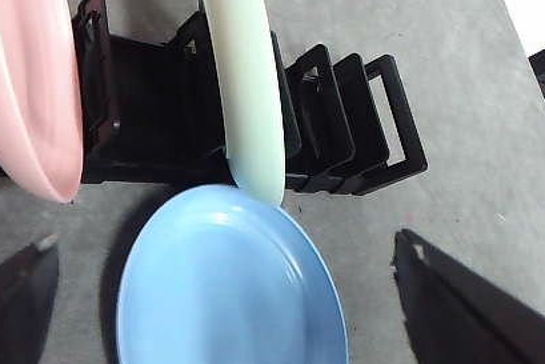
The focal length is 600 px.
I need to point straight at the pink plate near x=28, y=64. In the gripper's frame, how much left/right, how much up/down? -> Left: 5.2 in, then down: 1.7 in.
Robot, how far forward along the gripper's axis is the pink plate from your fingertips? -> 10.9 in.
